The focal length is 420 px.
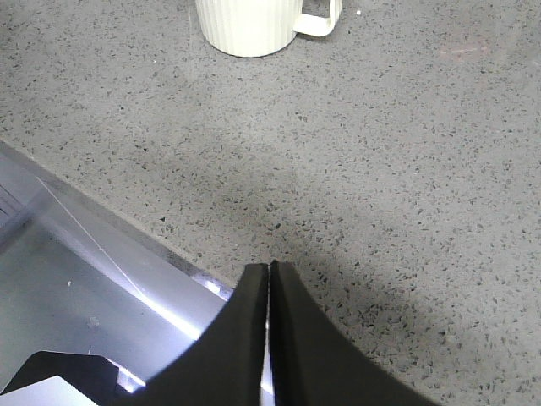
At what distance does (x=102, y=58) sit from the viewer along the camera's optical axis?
0.305 metres

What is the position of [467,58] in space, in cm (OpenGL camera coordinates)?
(14.5, 9.7, -30.5)

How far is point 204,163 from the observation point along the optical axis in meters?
0.259

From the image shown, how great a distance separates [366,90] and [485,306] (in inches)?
6.14

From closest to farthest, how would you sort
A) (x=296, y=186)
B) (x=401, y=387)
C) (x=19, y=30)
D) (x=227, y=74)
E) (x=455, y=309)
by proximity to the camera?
(x=401, y=387)
(x=455, y=309)
(x=296, y=186)
(x=227, y=74)
(x=19, y=30)

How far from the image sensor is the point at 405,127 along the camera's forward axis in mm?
273

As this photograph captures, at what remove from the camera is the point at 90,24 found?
0.323m

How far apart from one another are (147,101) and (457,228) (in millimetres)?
212

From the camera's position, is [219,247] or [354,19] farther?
[354,19]

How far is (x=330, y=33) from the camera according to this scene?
0.320 meters

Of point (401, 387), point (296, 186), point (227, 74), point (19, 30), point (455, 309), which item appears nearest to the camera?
point (401, 387)

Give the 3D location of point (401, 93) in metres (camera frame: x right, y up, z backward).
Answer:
(0.092, 0.069, -0.288)

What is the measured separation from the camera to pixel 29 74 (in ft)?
0.974

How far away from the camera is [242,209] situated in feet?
0.796

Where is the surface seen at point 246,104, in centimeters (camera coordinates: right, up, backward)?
(-1.5, 6.0, -28.3)

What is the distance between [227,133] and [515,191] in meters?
0.177

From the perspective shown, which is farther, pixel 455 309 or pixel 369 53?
pixel 369 53

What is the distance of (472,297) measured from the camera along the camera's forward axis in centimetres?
21.5

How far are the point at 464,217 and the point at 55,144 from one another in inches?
9.94

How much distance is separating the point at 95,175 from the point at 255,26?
5.64 inches

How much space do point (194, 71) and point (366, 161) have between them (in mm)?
138

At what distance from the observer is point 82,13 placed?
1.079ft
